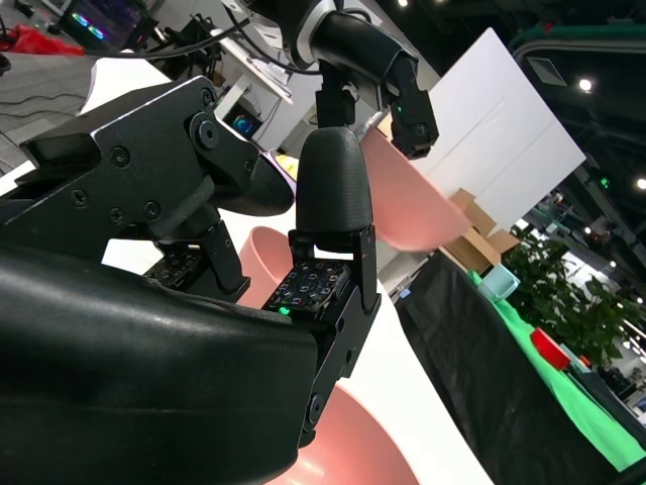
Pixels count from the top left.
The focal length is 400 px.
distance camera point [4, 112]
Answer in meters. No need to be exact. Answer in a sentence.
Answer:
The camera is 1.6 m from point [4, 112].
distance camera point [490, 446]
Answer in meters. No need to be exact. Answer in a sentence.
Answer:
The camera is 0.8 m from point [490, 446].
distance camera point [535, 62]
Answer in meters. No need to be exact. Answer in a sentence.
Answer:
The camera is 3.9 m from point [535, 62].
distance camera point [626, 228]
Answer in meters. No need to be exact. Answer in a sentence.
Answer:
The camera is 4.5 m from point [626, 228].
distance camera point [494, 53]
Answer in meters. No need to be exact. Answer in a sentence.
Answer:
The camera is 1.9 m from point [494, 53].
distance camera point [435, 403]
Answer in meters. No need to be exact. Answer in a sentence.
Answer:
The camera is 0.5 m from point [435, 403].
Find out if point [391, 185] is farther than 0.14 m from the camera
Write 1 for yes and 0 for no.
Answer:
1
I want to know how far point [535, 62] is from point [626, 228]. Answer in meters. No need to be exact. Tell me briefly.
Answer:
roughly 2.2 m
